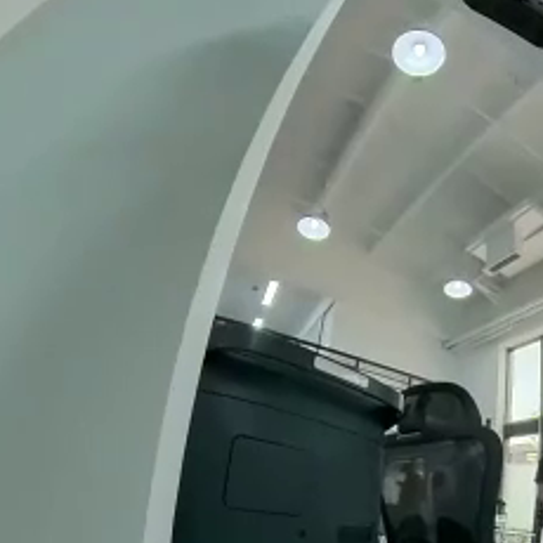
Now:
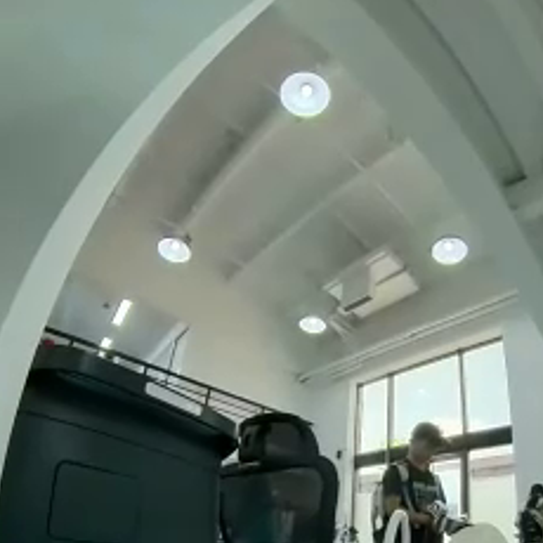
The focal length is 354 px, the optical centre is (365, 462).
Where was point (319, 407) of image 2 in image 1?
[468, 373]
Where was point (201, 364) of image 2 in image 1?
[349, 337]
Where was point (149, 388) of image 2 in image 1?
[318, 362]
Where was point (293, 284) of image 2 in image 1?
[435, 248]
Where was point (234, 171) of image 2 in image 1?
[361, 142]
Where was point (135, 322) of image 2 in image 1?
[283, 301]
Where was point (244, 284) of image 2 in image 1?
[384, 254]
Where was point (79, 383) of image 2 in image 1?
[249, 361]
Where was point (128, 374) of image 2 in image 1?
[296, 349]
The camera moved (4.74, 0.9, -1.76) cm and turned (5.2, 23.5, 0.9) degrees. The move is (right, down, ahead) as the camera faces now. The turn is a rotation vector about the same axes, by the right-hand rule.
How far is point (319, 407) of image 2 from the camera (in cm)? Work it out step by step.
In image 1: (468, 373)
Lens distortion: small
Without the rotation = (468, 373) rotated by (-5.2, -23.5, -0.9) degrees = (318, 409)
Parallax in y = 409 − 407 = 2 px, too small to triangulate
Depth by eye ≈ 758.7 cm
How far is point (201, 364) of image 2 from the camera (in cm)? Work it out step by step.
In image 1: (349, 337)
Lens distortion: too large to triangulate
Depth by eye ≈ 591.2 cm
